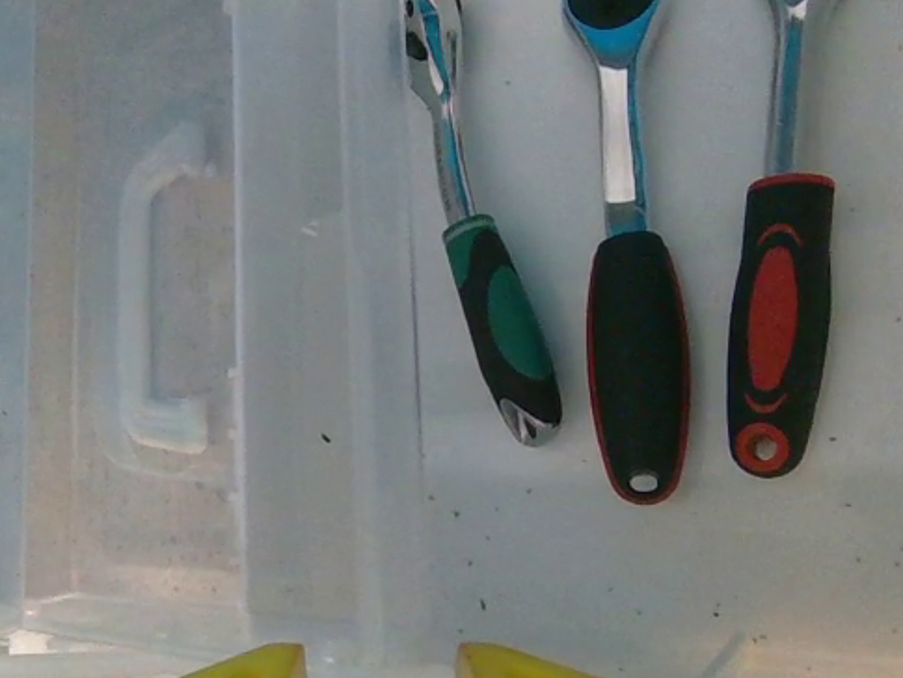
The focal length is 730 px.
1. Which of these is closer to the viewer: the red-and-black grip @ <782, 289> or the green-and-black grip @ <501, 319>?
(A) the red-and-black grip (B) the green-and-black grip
A
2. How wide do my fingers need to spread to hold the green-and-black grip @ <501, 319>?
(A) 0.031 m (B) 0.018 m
B
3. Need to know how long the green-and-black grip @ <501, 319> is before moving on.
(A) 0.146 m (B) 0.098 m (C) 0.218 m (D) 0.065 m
D
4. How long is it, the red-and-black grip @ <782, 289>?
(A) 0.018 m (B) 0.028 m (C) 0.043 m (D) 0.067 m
D
